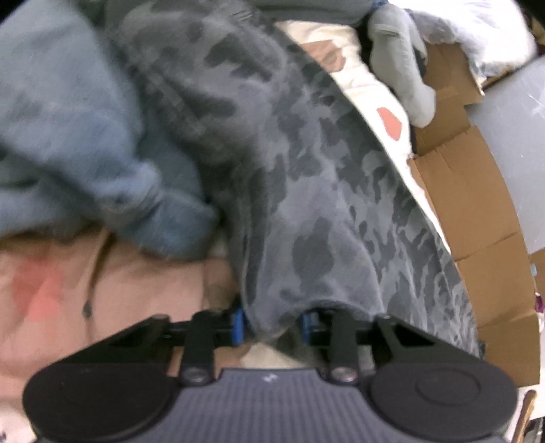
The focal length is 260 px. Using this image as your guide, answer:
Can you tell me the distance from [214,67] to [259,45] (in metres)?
0.059

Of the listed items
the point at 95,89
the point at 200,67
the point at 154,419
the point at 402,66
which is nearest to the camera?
the point at 154,419

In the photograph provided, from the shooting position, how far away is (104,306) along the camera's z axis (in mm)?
118

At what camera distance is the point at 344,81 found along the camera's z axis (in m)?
0.332

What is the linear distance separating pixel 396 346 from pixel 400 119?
17.69 inches

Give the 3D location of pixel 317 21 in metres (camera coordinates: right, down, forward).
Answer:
(0.078, -0.353, 0.335)

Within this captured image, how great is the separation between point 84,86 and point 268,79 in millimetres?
106

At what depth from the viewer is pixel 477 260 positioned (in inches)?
19.32

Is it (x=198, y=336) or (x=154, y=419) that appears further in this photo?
(x=198, y=336)

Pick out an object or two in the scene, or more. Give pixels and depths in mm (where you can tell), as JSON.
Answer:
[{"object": "trousers", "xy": [307, 204]}, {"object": "blue garment", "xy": [67, 136], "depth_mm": 63}]

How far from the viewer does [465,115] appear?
0.465 meters

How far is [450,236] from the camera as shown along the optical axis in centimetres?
55.1

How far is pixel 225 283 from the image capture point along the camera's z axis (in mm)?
155

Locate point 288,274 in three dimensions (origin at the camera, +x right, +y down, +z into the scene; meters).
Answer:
(0.008, 0.025, 0.118)

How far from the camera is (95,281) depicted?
4.72 inches

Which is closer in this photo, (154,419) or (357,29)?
(154,419)

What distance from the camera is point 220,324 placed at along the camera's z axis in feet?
0.291

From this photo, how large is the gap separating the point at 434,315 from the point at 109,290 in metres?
0.369
